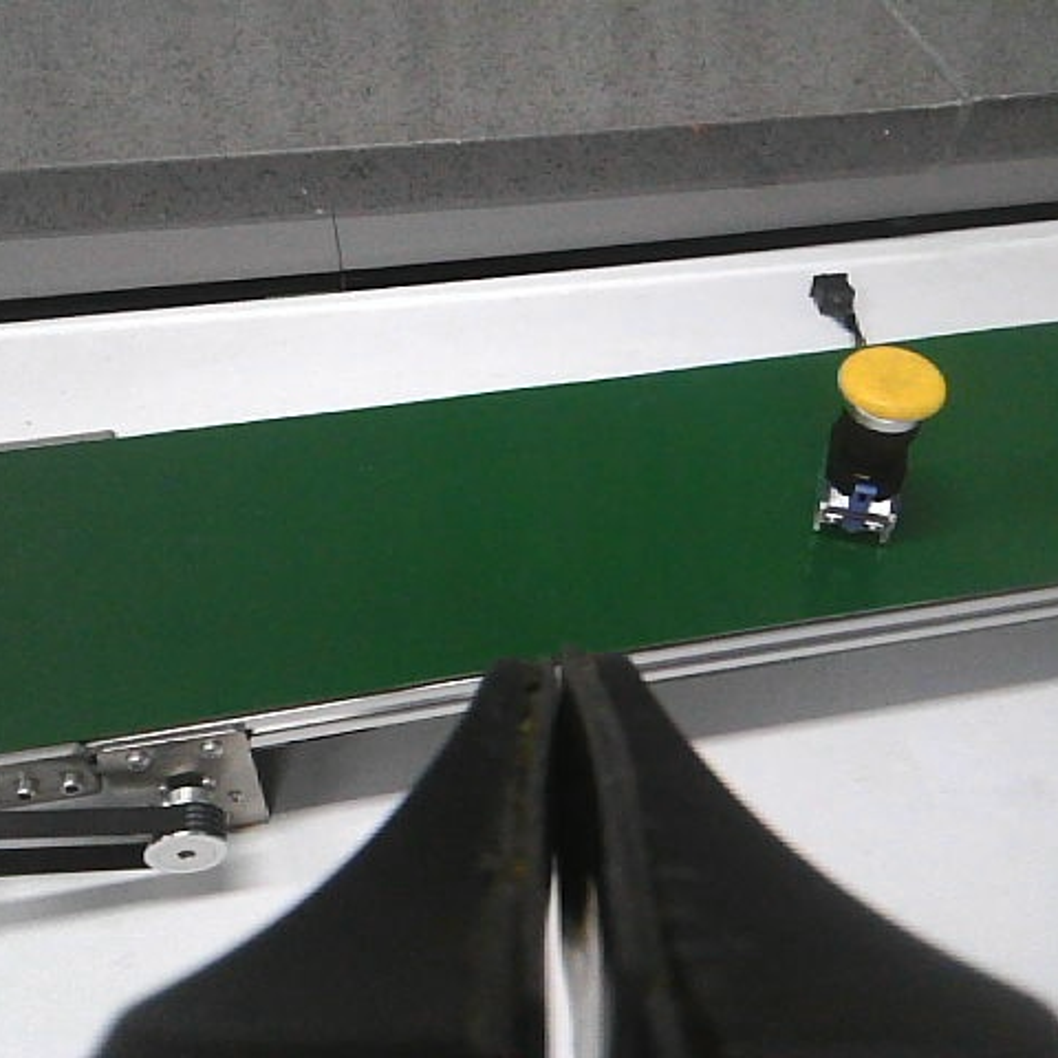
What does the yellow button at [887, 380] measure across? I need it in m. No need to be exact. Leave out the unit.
0.03

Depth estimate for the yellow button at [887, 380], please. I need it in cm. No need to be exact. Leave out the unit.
38

